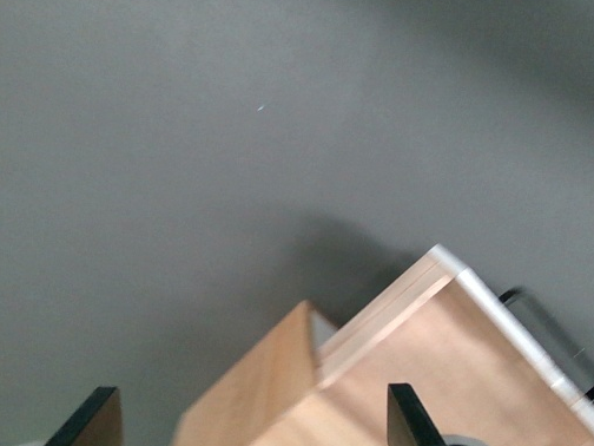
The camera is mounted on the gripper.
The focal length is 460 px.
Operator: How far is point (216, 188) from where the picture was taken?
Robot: 573mm
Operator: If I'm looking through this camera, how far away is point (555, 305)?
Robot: 615mm
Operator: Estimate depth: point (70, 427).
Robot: 119mm
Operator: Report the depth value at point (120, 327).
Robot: 624mm
